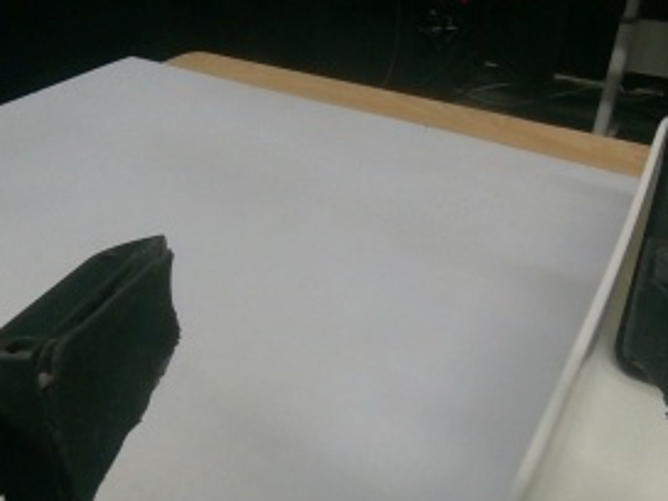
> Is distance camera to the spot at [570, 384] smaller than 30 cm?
Yes
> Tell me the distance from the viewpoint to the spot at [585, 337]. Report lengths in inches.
5.6 in
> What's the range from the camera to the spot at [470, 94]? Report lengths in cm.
197.8 cm
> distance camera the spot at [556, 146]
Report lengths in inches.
18.1 in
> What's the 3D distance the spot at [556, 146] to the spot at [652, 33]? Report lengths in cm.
129.4 cm
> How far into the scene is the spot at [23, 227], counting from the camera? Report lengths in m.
0.367 m
